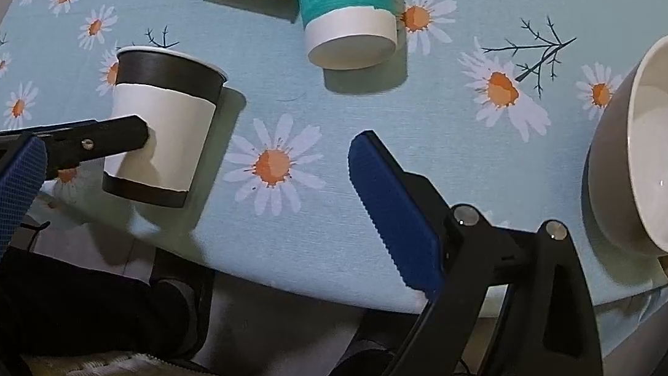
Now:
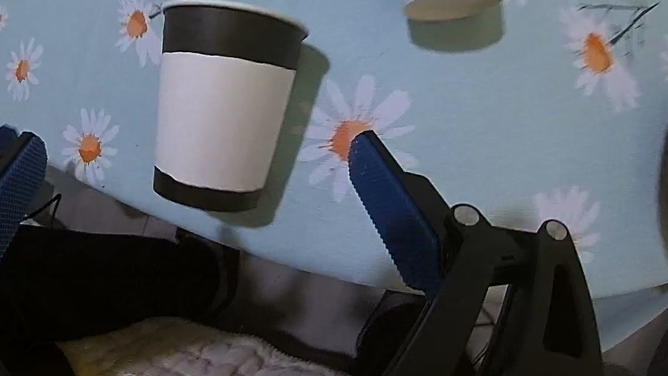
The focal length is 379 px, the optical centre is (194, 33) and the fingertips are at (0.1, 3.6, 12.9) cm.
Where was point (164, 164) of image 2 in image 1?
[111, 170]
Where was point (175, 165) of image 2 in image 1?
[119, 171]
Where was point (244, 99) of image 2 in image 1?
[171, 121]
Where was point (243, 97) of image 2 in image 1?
[170, 119]
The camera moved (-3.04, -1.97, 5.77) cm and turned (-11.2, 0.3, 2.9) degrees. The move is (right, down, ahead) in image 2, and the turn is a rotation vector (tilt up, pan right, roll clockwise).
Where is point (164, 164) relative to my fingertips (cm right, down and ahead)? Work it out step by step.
In image 1: (111, 170)
Lens distortion: small
Without the rotation = (111, 170) rotated by (11.2, -0.3, -2.9) degrees = (118, 95)
Shift in y = 95 - 164 = -69 px
Pixels from centre = 95 - 33 = 62 px
Depth = (focal length · move down - pixels from centre · move ahead) / shift = (379 · (-1.97) - 62 · 5.77) / (-69) = (-746.63 - 357.74) / (-69) = -1104.37 / (-69) = 16.0 cm
Right of the camera ≈ -1.3 cm
Down from the camera ≈ 5.7 cm
Offset = (right, down, depth) - fingertips = (-1.3, 5.7, 16.0) - (0.1, 3.6, 12.9) = (-1.4, 2.1, 3.1) cm
Would closing now pinch that exact spot? no
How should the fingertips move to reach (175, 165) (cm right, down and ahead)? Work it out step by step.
In image 1: (119, 171)
Lens distortion: small
Without the rotation = (119, 171) rotated by (11.2, -0.3, -2.9) degrees = (126, 95)
Shift in y = 95 - 165 = -70 px
Pixels from centre = 95 - 33 = 62 px
Depth = (focal length · move down - pixels from centre · move ahead) / shift = (379 · (-1.97) - 62 · 5.77) / (-70) = (-746.63 - 357.74) / (-70) = -1104.37 / (-70) = 15.8 cm
Right of the camera ≈ -0.8 cm
Down from the camera ≈ 5.7 cm
Offset = (right, down, depth) - fingertips = (-0.8, 5.7, 15.8) - (0.1, 3.6, 12.9) = (-0.9, 2.1, 2.9) cm
Would closing now pinch that exact spot? no
